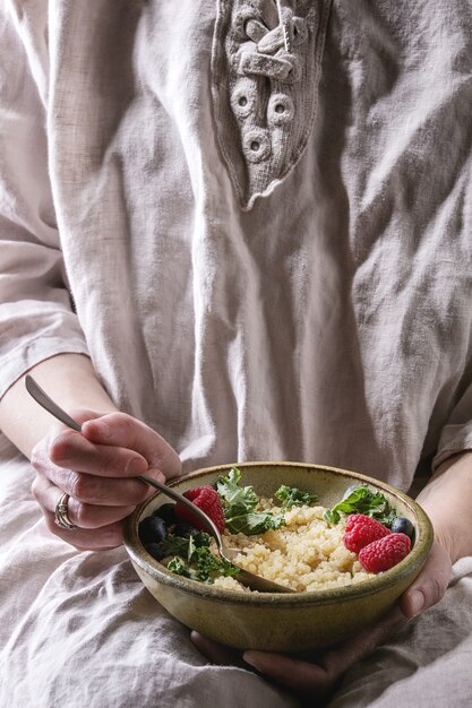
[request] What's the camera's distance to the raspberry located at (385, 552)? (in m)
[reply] 0.720 meters
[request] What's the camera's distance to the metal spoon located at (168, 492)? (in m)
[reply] 0.768 meters
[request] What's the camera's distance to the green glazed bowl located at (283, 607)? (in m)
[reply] 0.681 meters
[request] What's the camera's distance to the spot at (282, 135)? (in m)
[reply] 0.888 meters
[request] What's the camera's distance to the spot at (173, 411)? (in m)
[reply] 0.941 meters
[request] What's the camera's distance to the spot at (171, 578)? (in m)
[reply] 0.702 meters
